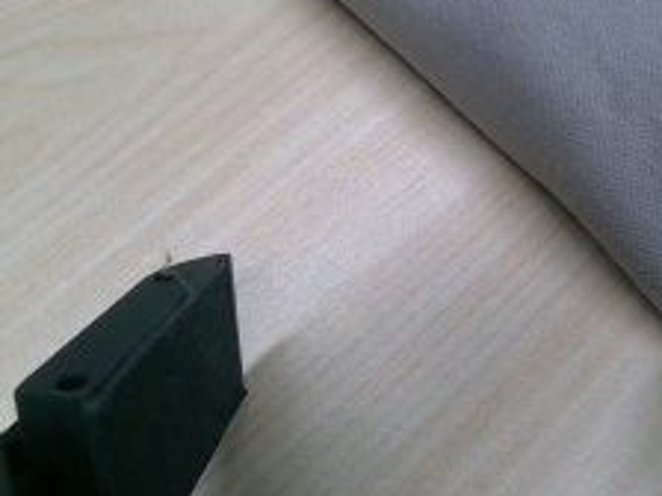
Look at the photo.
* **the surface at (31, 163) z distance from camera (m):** 0.14
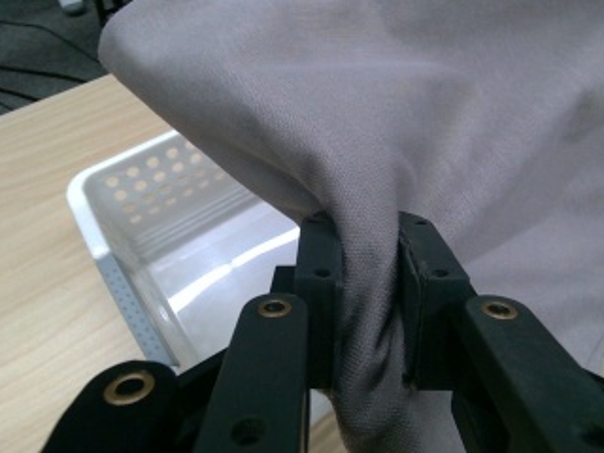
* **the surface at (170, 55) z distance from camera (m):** 0.10
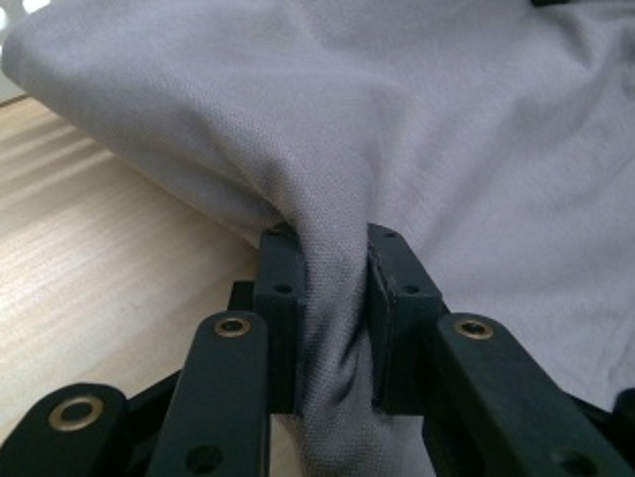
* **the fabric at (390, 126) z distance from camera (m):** 0.14
